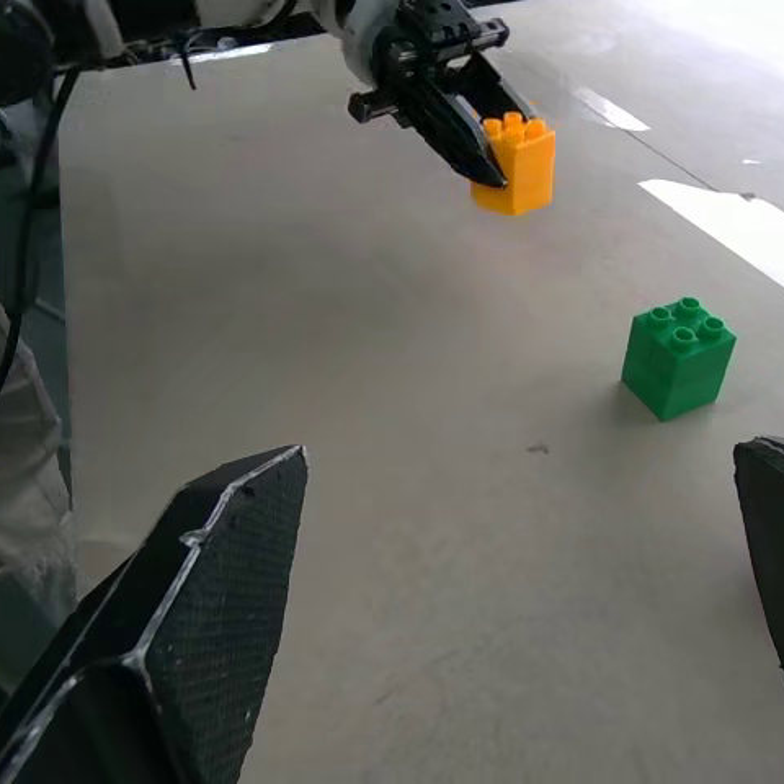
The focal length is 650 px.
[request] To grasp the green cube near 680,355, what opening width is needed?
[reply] 5.0 cm
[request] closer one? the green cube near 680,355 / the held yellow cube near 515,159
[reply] the green cube
